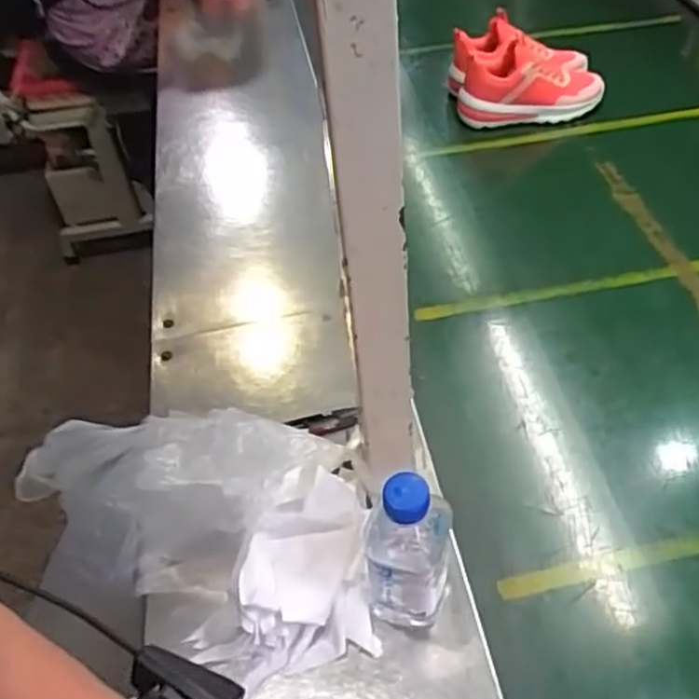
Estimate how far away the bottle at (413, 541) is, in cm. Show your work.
Opposite edges: (414, 472), (402, 629)
Real span: about 12.0 cm
Span in the image = sqrt((414 - 402)^2 + (629 - 472)^2) = 157 px
Focal length: about 730 px
Distance = focal length * real span / span in the image = 730 * 12.0 / 157 = 55.8 cm
